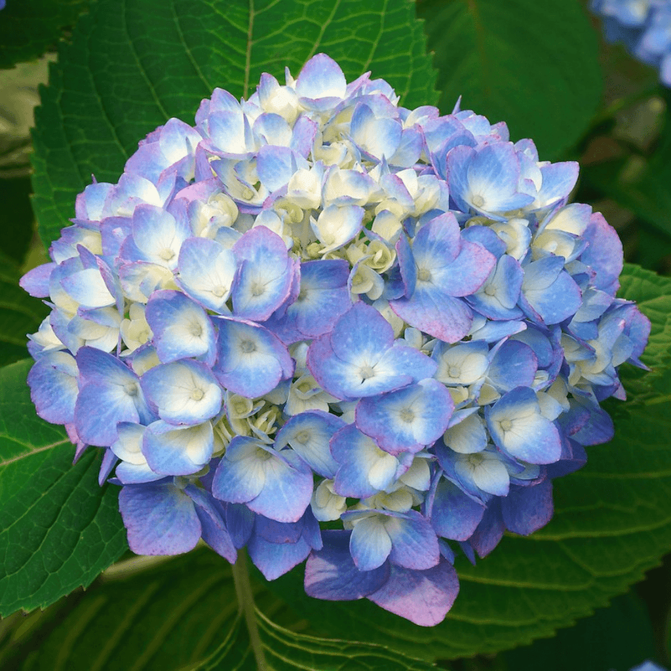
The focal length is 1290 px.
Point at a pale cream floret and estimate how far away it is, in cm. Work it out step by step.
Location: (135, 327)
Edge pixels: (133, 351), (137, 303)
Size in pixels = sqrt((137 - 133)^2 + (351 - 303)^2) = 48 px
Real size: about 1.3 cm
Depth = focal length * real size / size in pixels = 1290 * 1.3 / 48 = 34.9 cm
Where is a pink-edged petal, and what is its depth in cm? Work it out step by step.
Location: (159, 519)
Edge pixels: (118, 493), (196, 542)
Size in pixels = sqrt((196 - 118)^2 + (542 - 493)^2) = 92 px
Real size: about 2.5 cm
Depth = focal length * real size / size in pixels = 1290 * 2.5 / 92 = 35.1 cm
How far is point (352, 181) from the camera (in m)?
0.335
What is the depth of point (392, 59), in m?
0.451
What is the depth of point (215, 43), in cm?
45.2
